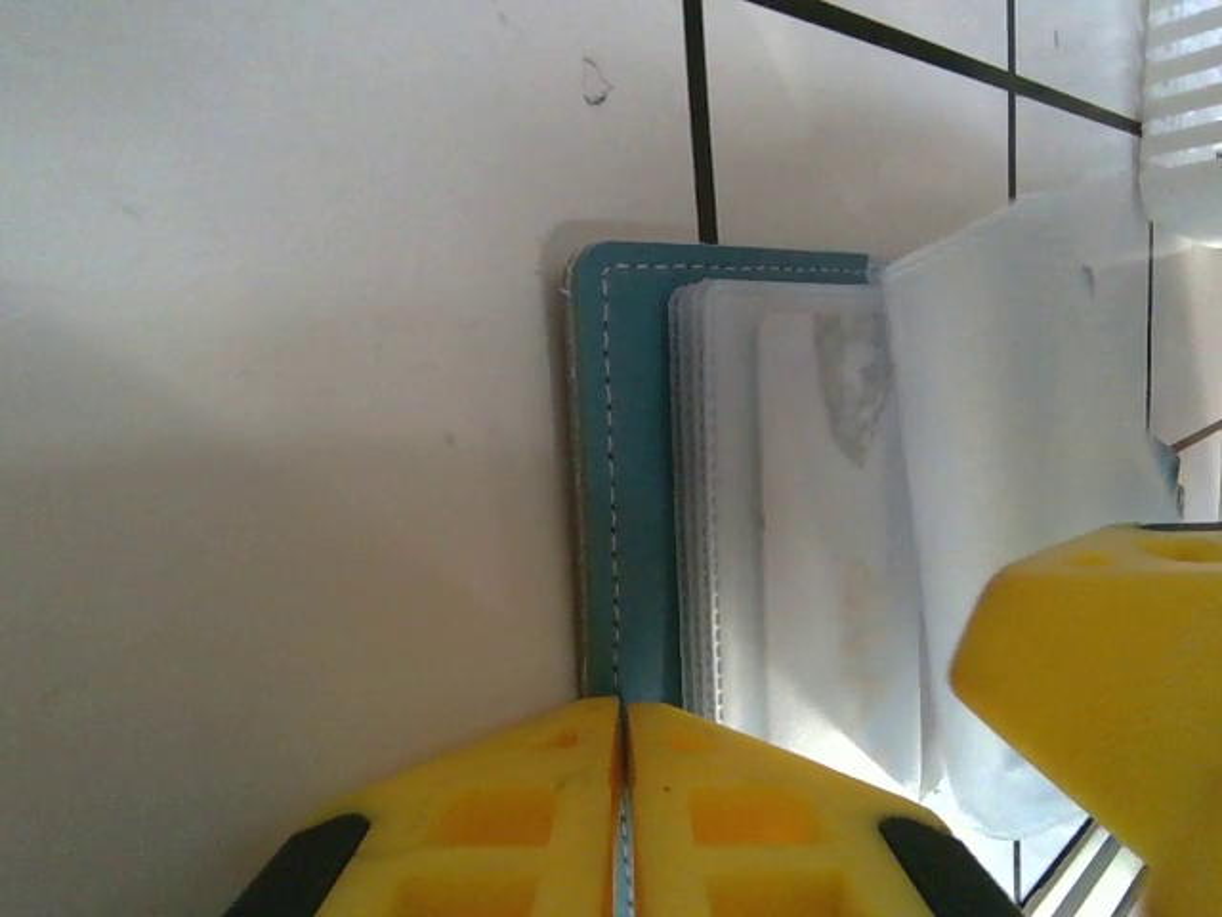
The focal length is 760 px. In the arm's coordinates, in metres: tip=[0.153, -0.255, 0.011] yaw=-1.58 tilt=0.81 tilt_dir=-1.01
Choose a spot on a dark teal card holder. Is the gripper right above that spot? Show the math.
Dark teal card holder: at (621, 285)
Where the gripper would land: (597, 728)
Offset right in the picture ≈ -0.002 m
Offset up in the picture ≈ 0.055 m
Picture right, in the arm's axes = (cos(yaw), sin(yaw)) = (cos(-1.58), sin(-1.58)) = (-0.009, -1.000)
Picture up, in the arm's axes = (-sin(yaw), cos(yaw)) = (1.000, -0.009)
Move = offset right × picture right + offset up × picture up = -0.002 × (-0.009, -1.000) + 0.055 × (1.000, -0.009) = (0.055, 0.002) m
Target = tip + move = (0.153, -0.255) + (0.055, 0.002) = (0.208, -0.253) m
Length of the move = √(0.055² + 0.002²) = 0.055 m
Lined up (within 0.02 m)? 0.055 ≥ 0.02, so no
